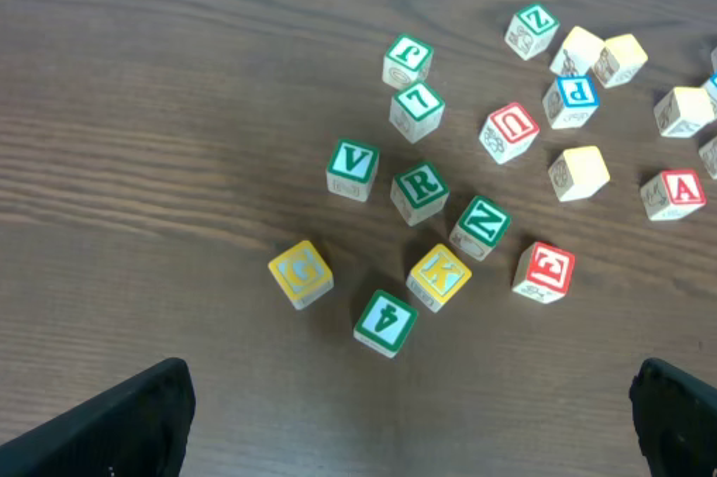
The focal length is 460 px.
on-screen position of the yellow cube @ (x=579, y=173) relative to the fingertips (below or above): above
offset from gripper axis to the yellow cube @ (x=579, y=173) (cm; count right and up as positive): (12.6, -4.3)
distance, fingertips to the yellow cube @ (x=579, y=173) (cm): 28.3
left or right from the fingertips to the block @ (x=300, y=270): left
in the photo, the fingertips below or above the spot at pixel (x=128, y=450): above
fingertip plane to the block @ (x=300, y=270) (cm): 17.4
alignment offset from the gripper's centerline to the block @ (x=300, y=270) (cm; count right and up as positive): (-6.8, -8.1)
